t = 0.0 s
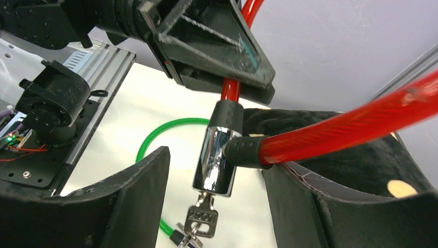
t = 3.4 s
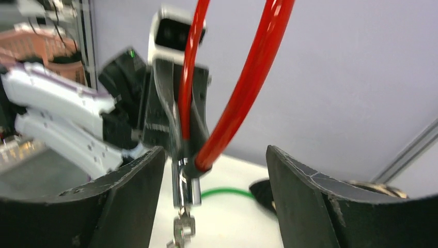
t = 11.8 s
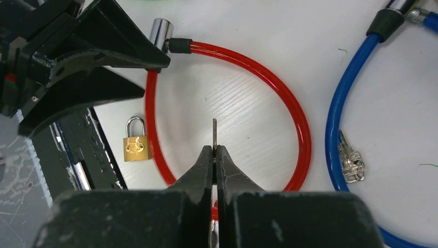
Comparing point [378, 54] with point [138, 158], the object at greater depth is point [138, 158].
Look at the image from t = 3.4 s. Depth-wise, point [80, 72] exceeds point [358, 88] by 9 cm.
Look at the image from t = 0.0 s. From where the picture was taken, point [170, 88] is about 60 cm away.
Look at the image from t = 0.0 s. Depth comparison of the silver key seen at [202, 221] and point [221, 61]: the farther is point [221, 61].
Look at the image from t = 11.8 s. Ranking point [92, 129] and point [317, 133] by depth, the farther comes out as point [92, 129].
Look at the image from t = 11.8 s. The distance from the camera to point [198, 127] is 27 cm.
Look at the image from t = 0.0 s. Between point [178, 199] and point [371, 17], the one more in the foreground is point [178, 199].
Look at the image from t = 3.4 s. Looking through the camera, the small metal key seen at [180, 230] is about 19 cm away.
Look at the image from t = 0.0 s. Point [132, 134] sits 47 cm from the camera.
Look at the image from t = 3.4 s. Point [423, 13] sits 49 cm from the camera.
